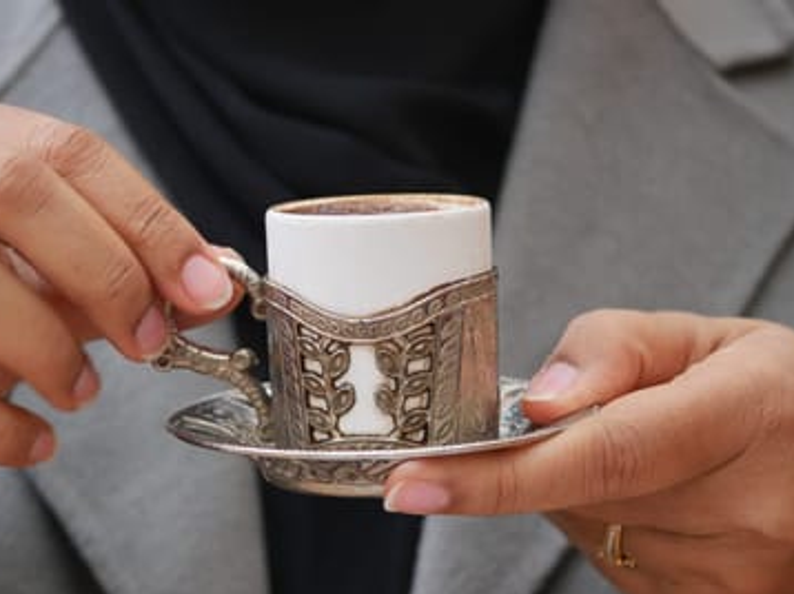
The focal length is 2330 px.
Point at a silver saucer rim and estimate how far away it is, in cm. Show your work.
Pixel: (267, 448)
Edge pixels: (169, 431), (595, 408)
Span in pixels = √((595 − 169)² + (431 − 408)²) = 427 px
Physical span ≈ 10.5 cm
Depth = focal length × physical span / span in pixels = 2330 × 10.5 / 427 = 57.3 cm
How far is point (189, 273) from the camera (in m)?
0.56
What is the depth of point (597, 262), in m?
0.74
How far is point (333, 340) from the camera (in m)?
0.56
